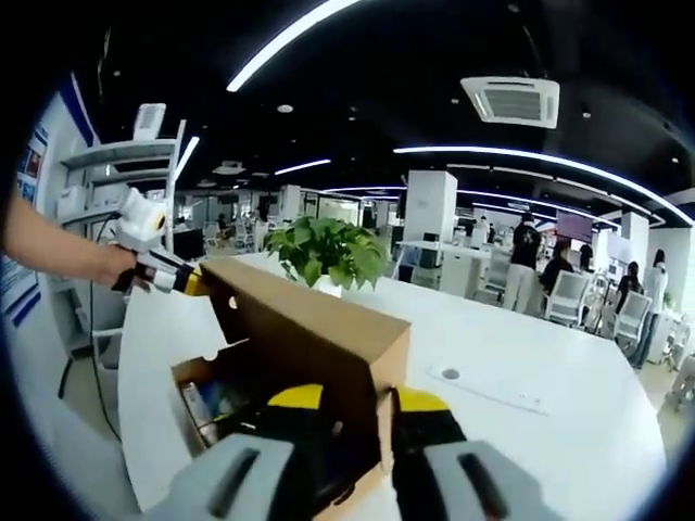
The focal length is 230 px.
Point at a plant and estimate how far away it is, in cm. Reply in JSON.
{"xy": [341, 250], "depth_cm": 64.5}
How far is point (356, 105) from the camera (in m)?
2.446
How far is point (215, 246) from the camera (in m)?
4.792
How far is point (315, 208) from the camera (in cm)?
612.1
